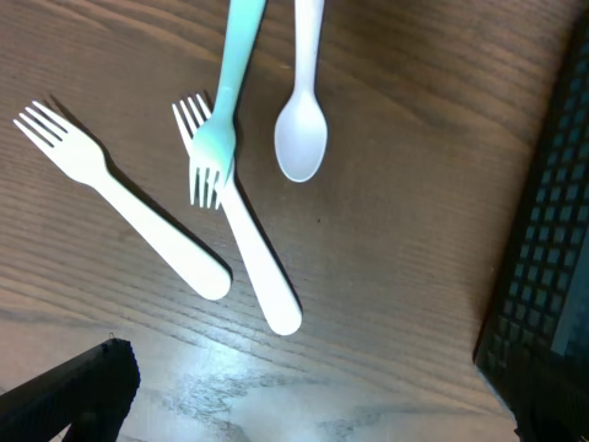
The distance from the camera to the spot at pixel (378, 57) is 26.0 cm.
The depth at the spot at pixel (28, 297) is 26.0 cm.
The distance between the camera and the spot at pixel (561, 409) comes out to 7.2 cm.
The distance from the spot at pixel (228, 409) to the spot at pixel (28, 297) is 14.6 cm.
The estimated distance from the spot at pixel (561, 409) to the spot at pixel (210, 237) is 21.8 cm.
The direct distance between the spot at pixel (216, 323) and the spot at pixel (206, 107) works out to 13.9 cm.
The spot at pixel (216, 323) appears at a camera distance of 26.3 cm.
